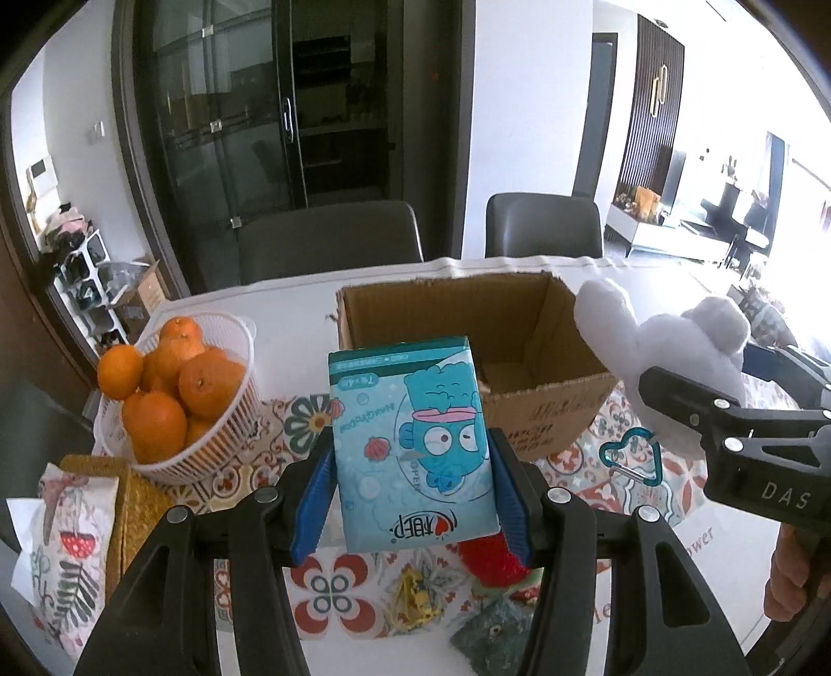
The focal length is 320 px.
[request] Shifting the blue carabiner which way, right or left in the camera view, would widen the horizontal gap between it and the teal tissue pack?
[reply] right
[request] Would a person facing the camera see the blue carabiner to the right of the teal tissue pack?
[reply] no
